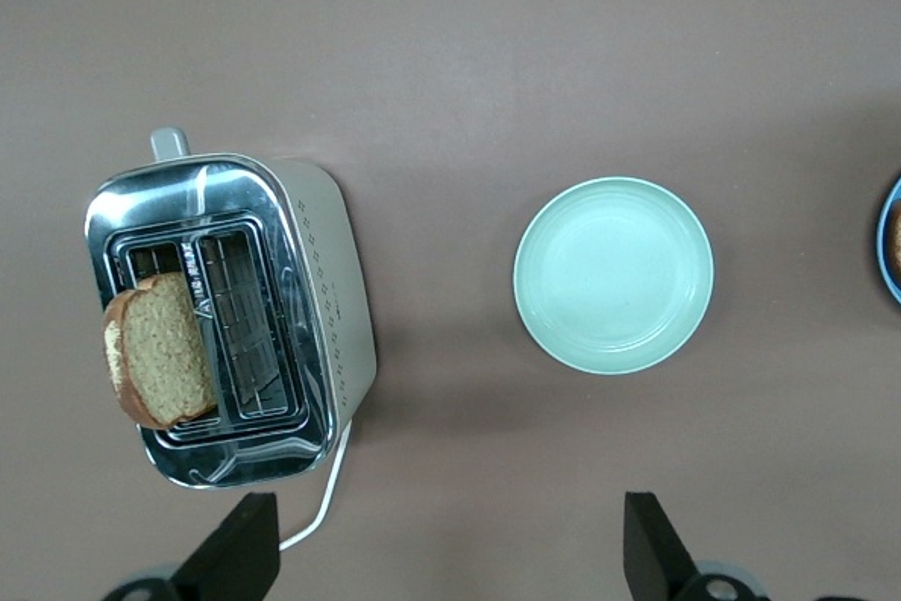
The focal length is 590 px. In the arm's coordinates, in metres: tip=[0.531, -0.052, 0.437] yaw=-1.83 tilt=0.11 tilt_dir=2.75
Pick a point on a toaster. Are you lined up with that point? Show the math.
Toaster: pixel (228, 322)
Spot straight below the gripper: (486, 260)
Gap right in the picture ~ -0.190 m
Gap up in the picture ~ -0.016 m
Picture right, in the arm's axes = (cos(yaw), sin(yaw)) = (cos(-1.83), sin(-1.83)) = (-0.256, -0.967)
Picture up, in the arm's axes = (-sin(yaw), cos(yaw)) = (0.967, -0.256)
Move = gap right * picture right + gap up * picture up = -0.190 * (-0.256, -0.967) + (-0.016) * (0.967, -0.256) = (0.033, 0.188) m
Target = tip + move = (0.531, -0.052) + (0.033, 0.188) = (0.564, 0.136) m
Distance to move = sqrt(0.033**2 + 0.188**2) = 0.191 m
Lined up (within 0.02 m)? 0.191 >= 0.02, so no
